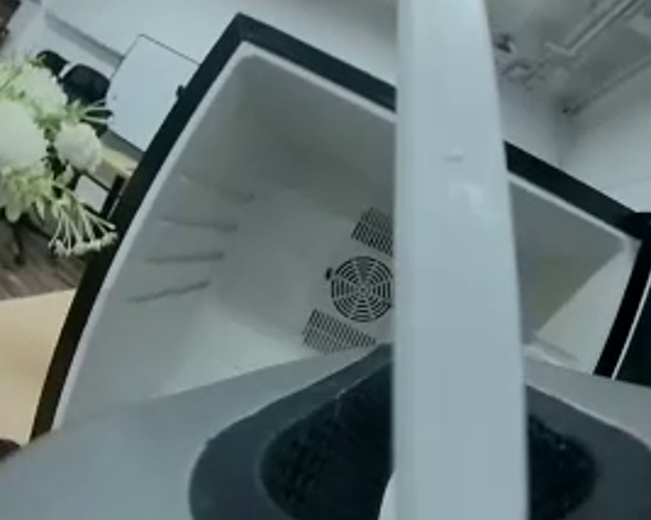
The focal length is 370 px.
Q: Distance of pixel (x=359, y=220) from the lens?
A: 18.5 inches
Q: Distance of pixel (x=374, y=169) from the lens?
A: 15.9 inches
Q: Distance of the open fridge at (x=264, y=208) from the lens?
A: 18.8 inches
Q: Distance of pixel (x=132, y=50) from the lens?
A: 113.8 inches
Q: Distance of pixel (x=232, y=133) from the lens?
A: 13.1 inches
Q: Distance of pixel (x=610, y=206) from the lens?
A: 9.4 inches
